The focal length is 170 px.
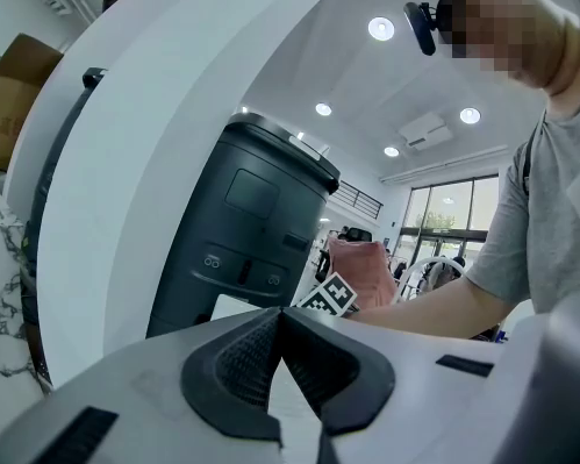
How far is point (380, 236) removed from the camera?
6796 millimetres

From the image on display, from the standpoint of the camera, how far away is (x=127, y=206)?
0.641 ft

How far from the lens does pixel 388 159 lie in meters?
6.466

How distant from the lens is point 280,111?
629.1cm

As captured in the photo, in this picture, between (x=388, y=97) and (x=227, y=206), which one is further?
(x=388, y=97)

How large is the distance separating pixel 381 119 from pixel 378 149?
1483 millimetres

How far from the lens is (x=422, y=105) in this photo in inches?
145.46

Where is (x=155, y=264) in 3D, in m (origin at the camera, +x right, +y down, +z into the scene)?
(-0.323, 0.083, 0.355)

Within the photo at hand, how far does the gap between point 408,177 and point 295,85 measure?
5430mm

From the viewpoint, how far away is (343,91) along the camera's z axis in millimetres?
4548

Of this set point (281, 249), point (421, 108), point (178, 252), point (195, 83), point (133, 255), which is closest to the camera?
point (195, 83)

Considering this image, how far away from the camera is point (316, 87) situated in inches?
187.60

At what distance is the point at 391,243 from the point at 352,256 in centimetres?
622.0

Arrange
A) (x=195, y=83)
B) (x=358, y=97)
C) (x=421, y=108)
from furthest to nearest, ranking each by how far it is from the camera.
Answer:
(x=358, y=97), (x=421, y=108), (x=195, y=83)

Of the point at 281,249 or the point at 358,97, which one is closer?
the point at 281,249

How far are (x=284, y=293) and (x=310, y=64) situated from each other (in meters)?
6.223

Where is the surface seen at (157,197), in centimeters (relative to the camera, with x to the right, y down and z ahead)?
(-23.6, -6.1, 26.2)

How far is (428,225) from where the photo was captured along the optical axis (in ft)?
17.075

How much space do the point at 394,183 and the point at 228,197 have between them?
8.210m

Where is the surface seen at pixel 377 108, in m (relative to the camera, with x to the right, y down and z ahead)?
(2.854, -3.891, 4.627)

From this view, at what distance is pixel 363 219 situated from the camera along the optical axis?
7.303 meters

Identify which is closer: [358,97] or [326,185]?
[326,185]

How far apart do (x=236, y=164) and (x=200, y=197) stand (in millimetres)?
154
